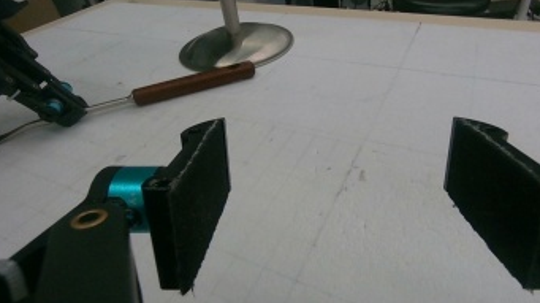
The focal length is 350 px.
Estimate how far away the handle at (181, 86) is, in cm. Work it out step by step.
Actual size ≈ 12.6 cm
Endpoints: (133, 98), (254, 68)
Size in pixels = √((254 - 133)² + (98 - 68)²) = 125 px
Distance = focal length × actual size / size in pixels = 350 × 12.6 / 125 = 35.3 cm
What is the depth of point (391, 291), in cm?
18.0
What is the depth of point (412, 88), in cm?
33.2
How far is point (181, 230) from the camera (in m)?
0.071
